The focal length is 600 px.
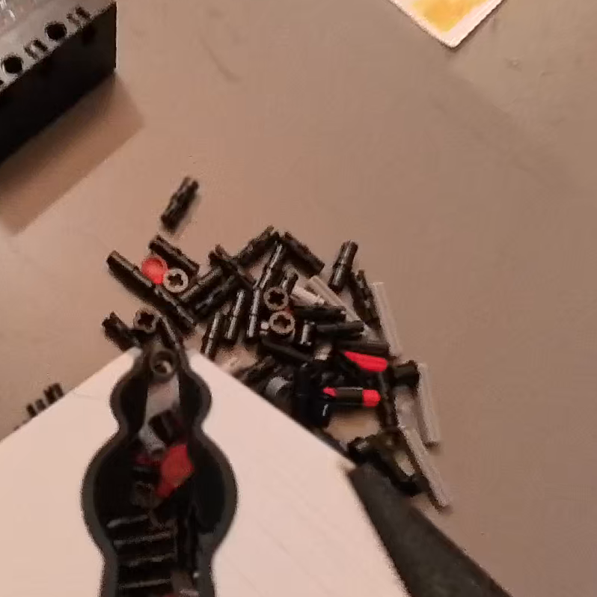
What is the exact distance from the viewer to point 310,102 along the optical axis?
0.722ft

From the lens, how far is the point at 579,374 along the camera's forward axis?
0.678 feet

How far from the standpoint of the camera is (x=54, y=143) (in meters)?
0.187

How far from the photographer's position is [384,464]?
170mm

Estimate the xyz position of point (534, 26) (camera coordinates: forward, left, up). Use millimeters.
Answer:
(260, -78, 91)

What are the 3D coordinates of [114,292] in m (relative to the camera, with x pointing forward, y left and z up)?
(0.173, 0.054, 0.001)

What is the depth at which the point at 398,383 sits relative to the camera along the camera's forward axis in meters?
0.182

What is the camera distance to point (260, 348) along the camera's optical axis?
17.7 cm

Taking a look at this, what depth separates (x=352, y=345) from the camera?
0.599 ft

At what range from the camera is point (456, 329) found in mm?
201

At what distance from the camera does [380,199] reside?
0.212m
